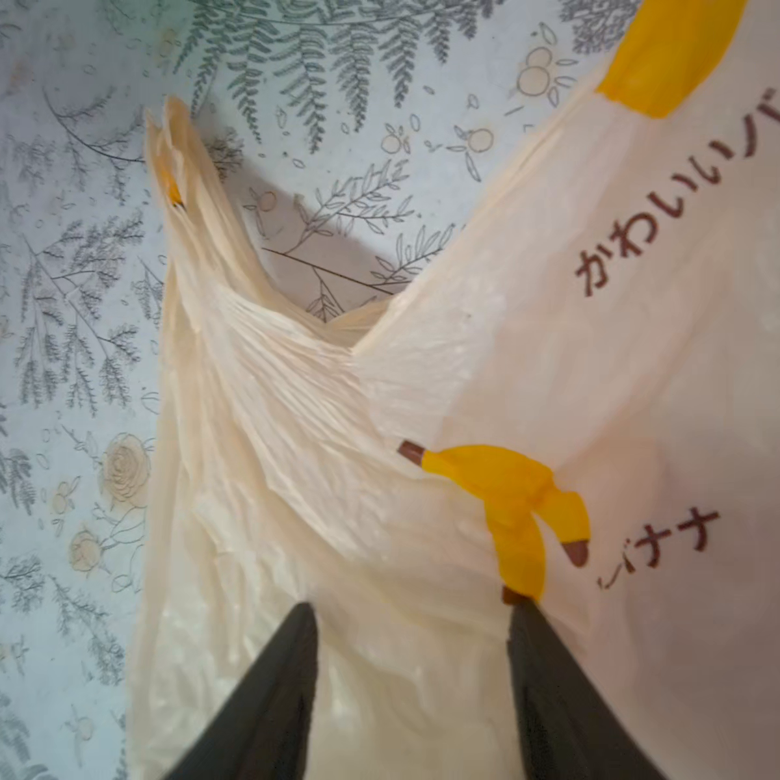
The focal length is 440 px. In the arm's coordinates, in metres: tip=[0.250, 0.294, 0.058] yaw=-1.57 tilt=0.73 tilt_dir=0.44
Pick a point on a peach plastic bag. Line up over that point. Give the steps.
Peach plastic bag: at (762, 353)
Where the gripper would land: (461, 579)
Gap right in the picture ≈ 0.080 m
Gap up in the picture ≈ 0.056 m
Picture right, in the arm's axes = (cos(yaw), sin(yaw)) = (cos(-1.57), sin(-1.57)) = (0.001, -1.000)
Picture up, in the arm's axes = (-sin(yaw), cos(yaw)) = (1.000, 0.001)
Move = gap right · picture right + gap up · picture up = 0.080 · (0.001, -1.000) + 0.056 · (1.000, 0.001) = (0.056, -0.080) m
New position = tip + move = (0.250, 0.294) + (0.056, -0.080) = (0.306, 0.214) m
Distance to move = √(0.056² + (-0.080)²) = 0.098 m
Lined up before the move (within 0.02 m)? 0.098 ≥ 0.02, so no
